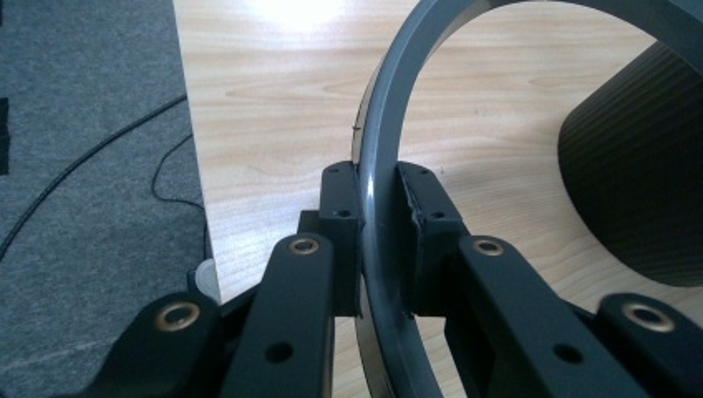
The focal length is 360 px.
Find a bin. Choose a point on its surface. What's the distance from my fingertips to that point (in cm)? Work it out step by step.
Where the fingertips would meet: at (384, 219), depth ≈ 11.2 cm
Bin: at (637, 191), depth ≈ 26.7 cm
Forward = object depth - fingertip depth = 26.7 - 11.2 = 15.5 cm
Right of the fingertips ≈ 20.5 cm
Down from the fingertips ≈ -1.2 cm
Straight-line distance = √(forward² + right² + down²) = √(15.5² + 20.5² + (-1.2)²) = 25.7 cm
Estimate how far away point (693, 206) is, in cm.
24.0
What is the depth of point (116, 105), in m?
0.89
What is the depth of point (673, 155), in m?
0.24
